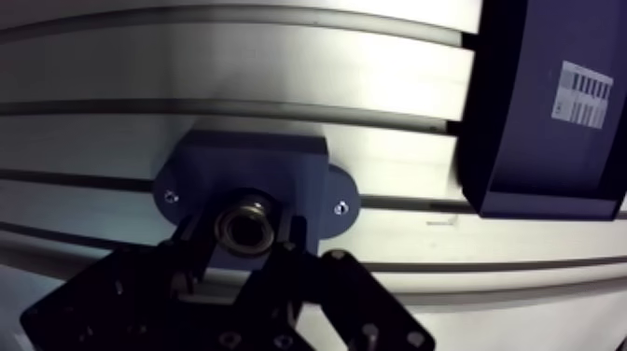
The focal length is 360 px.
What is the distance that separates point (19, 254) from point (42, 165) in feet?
0.341

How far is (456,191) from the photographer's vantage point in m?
0.205

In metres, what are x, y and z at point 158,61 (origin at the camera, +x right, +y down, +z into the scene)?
(-0.080, -0.065, 0.168)

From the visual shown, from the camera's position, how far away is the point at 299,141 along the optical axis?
17.9 centimetres

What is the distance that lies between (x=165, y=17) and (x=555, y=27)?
0.703 feet

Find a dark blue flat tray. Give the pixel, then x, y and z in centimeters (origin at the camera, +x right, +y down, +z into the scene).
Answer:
(546, 104), at (13.9, -4.8, 17.3)

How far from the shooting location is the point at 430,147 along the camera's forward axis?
0.193m

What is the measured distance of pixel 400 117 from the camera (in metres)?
0.191

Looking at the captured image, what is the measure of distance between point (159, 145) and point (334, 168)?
100 millimetres

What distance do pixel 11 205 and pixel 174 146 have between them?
0.163 meters

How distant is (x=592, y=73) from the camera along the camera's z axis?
162mm

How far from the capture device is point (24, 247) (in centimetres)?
22.7

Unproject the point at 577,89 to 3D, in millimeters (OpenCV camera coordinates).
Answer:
(163, -58, 167)

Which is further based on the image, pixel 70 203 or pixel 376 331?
pixel 70 203

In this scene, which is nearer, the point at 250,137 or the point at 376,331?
the point at 376,331

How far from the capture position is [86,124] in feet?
0.597

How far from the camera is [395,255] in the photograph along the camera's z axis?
226mm

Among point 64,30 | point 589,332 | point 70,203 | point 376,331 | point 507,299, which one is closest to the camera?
point 376,331
